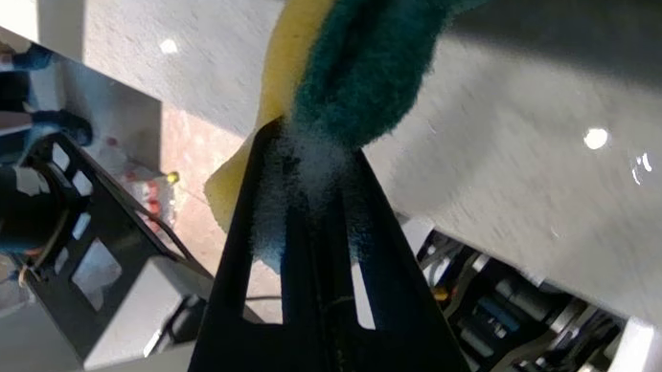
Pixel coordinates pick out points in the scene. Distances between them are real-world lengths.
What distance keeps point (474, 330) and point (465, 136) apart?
81.9 cm

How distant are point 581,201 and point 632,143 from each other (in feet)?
0.110

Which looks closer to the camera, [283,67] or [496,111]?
[283,67]

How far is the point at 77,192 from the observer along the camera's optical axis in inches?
23.79

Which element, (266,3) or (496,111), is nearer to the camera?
(496,111)

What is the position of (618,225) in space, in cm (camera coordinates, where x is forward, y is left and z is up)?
(28.2, -12.1, -1.7)

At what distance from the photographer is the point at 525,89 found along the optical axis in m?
0.290

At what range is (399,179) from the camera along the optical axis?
13.64 inches

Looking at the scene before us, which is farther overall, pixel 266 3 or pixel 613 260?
pixel 266 3

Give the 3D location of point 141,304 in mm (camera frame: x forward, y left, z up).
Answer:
(545, 173, -108)

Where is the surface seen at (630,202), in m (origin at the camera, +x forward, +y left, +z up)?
(0.277, -0.124, -0.007)

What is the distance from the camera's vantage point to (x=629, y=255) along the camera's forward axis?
283 millimetres

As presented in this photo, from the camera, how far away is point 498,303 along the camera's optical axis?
41.97 inches

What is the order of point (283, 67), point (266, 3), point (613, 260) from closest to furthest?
point (283, 67), point (613, 260), point (266, 3)

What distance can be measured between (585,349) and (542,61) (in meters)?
0.915

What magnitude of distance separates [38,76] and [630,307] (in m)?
2.562

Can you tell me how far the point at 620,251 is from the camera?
0.285 m

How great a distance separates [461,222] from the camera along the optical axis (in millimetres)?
330

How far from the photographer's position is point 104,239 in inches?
23.07

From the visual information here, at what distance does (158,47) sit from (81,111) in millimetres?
1989

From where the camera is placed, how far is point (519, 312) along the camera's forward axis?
1.051 metres

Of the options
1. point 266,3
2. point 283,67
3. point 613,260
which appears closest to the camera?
point 283,67

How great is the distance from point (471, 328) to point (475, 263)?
108 mm
